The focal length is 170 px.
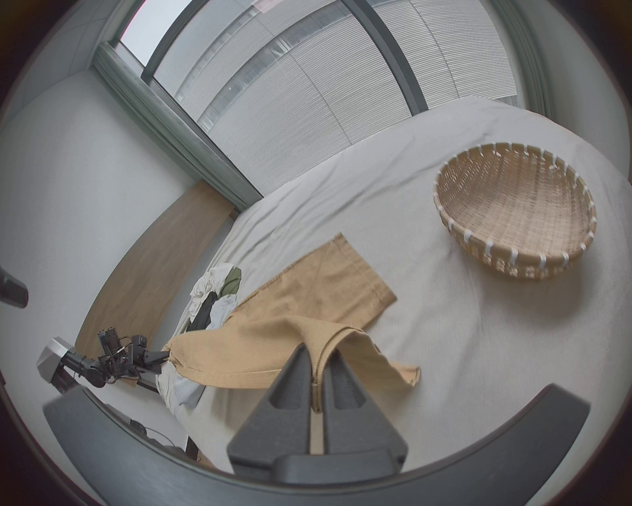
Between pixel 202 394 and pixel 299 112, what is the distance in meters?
1.495

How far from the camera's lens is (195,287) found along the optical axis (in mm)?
688

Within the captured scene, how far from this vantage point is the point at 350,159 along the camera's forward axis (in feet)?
2.578

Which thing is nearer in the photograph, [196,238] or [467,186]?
[467,186]

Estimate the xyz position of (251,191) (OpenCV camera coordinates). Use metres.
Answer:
(-0.550, -0.531, 1.383)

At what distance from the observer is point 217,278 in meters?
0.665

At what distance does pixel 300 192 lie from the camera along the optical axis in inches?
34.08

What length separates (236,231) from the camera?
1.147 meters

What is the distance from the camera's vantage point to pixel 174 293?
856mm

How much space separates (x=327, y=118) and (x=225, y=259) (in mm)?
1096

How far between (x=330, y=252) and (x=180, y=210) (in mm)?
1221

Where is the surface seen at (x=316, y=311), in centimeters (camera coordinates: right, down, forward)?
(0.4, 11.7, 33.3)

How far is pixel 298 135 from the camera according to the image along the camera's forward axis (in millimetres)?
1065

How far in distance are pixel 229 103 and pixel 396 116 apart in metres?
1.167

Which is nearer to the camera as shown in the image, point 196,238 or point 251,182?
point 196,238

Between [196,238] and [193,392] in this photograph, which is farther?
[196,238]

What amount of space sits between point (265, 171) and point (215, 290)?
42.03 inches

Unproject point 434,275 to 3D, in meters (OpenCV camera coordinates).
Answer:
(0.190, 0.036, 0.238)

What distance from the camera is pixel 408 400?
6.07 inches

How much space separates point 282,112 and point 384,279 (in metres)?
1.251

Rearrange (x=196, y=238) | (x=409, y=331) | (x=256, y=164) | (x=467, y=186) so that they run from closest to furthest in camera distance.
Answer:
(x=409, y=331)
(x=467, y=186)
(x=196, y=238)
(x=256, y=164)

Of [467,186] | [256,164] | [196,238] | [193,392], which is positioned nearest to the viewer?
[467,186]

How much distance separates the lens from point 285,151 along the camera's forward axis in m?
1.162
